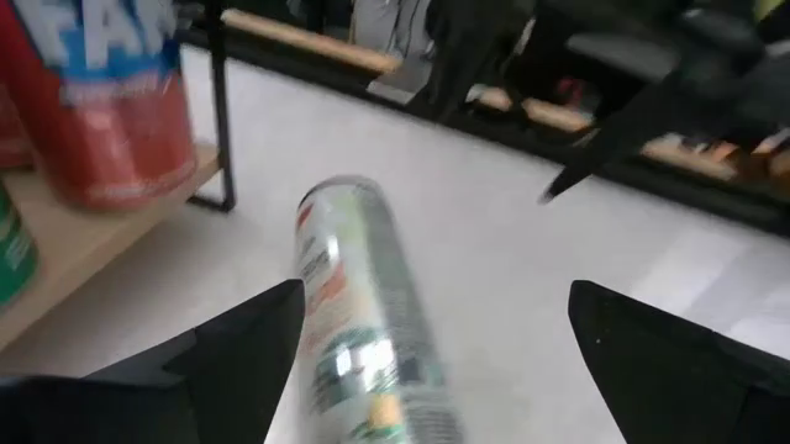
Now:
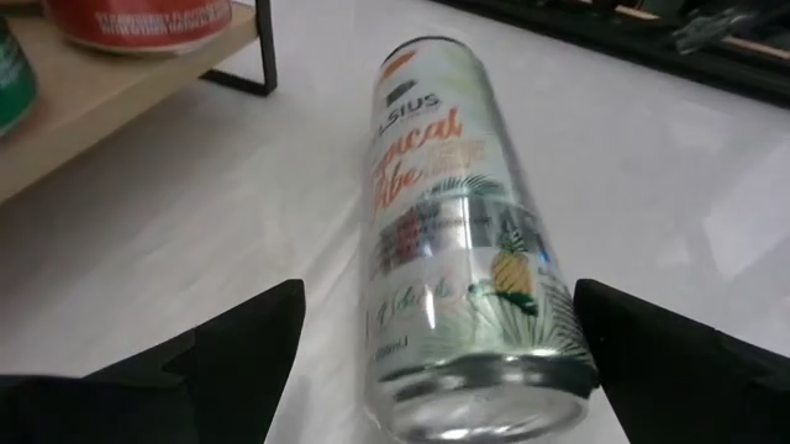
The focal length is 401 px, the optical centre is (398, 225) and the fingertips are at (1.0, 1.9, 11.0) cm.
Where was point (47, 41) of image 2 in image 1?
[39, 198]
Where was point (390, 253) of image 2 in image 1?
[321, 395]
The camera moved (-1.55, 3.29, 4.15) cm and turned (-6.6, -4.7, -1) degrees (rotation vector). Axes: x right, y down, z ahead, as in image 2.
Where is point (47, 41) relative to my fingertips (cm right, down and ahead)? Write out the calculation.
Same point in image 1: (39, 198)
Lens distortion: small
Without the rotation = (39, 198) rotated by (6.6, 4.7, 1) degrees = (91, 149)
Disparity in y = 149 - 41 = 108 px
Pixels from centre = 149 - 225 = -76 px
Depth = (focal length * move down - pixels from centre * move ahead) / disparity = (401 * 3.29 - (-76) * 4.15) / 108 = (1319.29 - (-315.4)) / 108 = 1634.69 / 108 = 15.1 cm
Right of the camera ~ -13.4 cm
Down from the camera ~ -7.1 cm
Offset = (right, down, depth) - fingertips = (-13.4, -7.1, 15.1) - (1.0, 1.9, 11.0) = (-14.4, -9.0, 4.1) cm
Is that point where the fingertips would close? no
